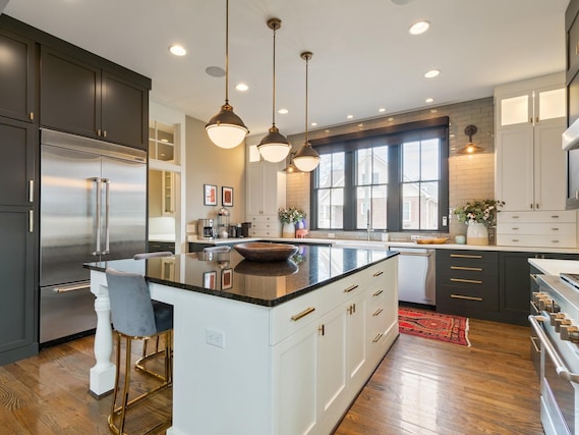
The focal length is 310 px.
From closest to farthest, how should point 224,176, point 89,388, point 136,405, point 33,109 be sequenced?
point 136,405
point 89,388
point 33,109
point 224,176

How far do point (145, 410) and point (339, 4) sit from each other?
3312mm

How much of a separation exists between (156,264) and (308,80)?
2.92 meters

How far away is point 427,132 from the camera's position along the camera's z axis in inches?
190

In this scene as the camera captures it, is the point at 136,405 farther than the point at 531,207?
No

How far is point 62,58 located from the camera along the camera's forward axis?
2.98 m

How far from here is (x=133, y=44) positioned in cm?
304

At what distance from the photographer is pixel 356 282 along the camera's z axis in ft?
6.88

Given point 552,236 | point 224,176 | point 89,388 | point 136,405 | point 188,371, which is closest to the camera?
point 188,371

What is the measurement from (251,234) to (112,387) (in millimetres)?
4285

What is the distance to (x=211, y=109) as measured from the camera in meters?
4.83

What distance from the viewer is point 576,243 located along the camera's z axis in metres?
3.61

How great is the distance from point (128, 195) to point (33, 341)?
1.70 metres

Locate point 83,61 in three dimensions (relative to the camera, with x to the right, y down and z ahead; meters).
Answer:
(-2.16, -1.63, 3.15)

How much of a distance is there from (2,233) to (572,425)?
387 centimetres

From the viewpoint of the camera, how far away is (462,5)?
2.55m

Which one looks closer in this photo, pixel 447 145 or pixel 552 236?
pixel 552 236

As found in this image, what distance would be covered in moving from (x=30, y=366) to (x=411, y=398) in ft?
10.1

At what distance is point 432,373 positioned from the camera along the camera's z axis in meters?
2.52

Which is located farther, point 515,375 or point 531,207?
point 531,207

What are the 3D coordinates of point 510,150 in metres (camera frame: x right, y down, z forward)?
(2.75, -0.84, 3.92)

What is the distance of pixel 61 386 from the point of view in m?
2.21

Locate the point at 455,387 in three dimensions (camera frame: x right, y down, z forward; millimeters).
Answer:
(1223, 1257, 2310)
